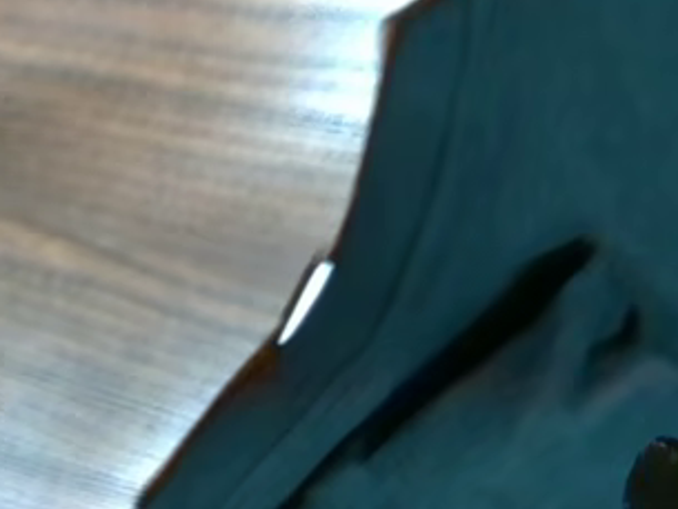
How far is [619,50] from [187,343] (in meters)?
0.15

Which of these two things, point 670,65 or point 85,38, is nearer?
point 85,38

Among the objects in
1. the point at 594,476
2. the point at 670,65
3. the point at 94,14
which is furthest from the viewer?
the point at 594,476

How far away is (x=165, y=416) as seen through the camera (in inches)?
8.69

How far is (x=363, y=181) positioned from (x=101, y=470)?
0.12 m

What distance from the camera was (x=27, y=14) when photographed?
0.604ft

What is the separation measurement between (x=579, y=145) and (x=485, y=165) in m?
0.03

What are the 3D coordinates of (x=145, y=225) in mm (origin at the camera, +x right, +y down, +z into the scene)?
(-56, -8, 204)

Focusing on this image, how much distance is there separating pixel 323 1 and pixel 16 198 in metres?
0.10

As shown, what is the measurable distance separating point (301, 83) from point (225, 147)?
2.8 centimetres

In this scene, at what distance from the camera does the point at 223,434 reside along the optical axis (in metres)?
0.22

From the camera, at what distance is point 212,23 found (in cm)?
19.1

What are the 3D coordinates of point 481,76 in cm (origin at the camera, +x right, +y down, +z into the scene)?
(3.9, -4.9, 20.0)

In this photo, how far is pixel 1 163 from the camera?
0.19 metres

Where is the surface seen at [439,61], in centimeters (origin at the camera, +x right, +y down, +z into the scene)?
(2.7, -5.3, 19.8)

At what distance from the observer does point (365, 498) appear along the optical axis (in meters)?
0.23

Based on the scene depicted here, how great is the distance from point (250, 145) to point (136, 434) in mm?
95

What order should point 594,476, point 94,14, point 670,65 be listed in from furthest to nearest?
1. point 594,476
2. point 670,65
3. point 94,14

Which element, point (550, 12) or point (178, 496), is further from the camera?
point (178, 496)

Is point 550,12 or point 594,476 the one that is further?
point 594,476

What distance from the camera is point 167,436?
223 mm

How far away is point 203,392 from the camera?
0.22 metres

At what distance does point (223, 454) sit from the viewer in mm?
225
